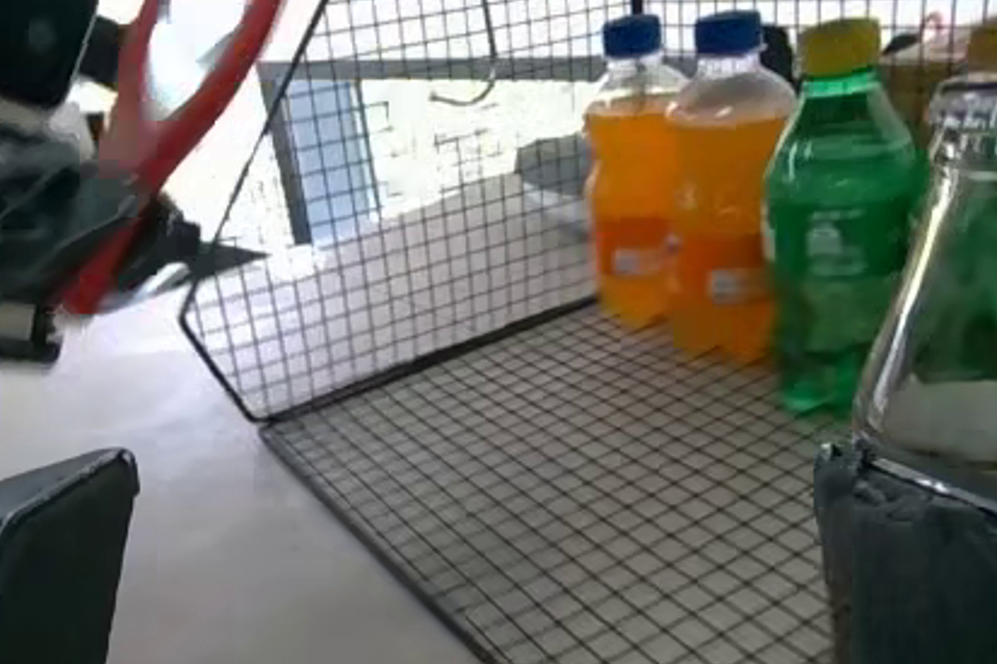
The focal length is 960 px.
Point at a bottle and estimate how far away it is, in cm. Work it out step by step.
Pixel: (730, 114)
Edges: (709, 348), (740, 14)
Apparent size = √((740 - 709)² + (348 - 14)²) = 335 px
Real size ≈ 15.1 cm
Distance = focal length × real size / apparent size = 960 × 15.1 / 335 = 43.3 cm
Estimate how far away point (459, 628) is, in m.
0.32
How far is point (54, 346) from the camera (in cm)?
25.2
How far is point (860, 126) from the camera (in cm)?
35.2
